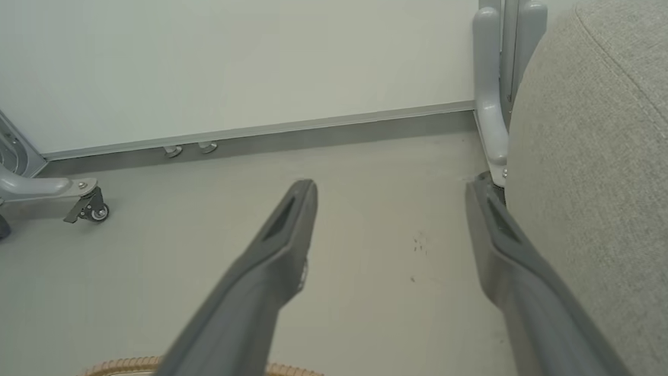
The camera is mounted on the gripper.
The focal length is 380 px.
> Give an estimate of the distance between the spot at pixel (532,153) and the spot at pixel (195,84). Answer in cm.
Roughly 61 centimeters in a straight line.
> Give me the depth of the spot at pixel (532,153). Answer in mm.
287 millimeters from the camera.
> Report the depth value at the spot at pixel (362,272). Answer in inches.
Maybe 21 inches.
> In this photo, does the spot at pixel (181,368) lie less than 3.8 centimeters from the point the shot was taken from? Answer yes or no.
no
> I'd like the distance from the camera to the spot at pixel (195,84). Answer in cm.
About 70 centimeters.
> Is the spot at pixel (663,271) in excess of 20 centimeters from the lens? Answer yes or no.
no
